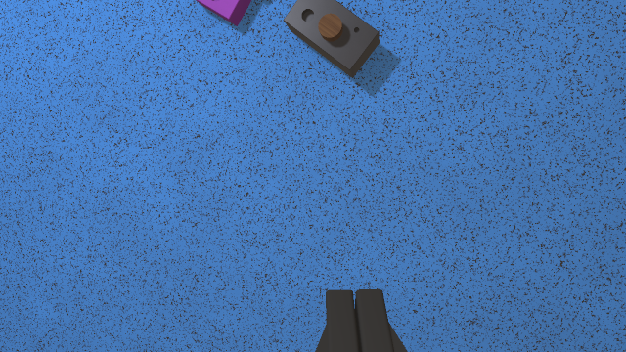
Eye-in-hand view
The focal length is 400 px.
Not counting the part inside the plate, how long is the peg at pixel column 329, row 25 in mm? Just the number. 11
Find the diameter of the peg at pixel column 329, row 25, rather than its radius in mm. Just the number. 20
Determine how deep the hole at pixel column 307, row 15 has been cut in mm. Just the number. 6
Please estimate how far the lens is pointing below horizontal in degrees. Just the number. 80
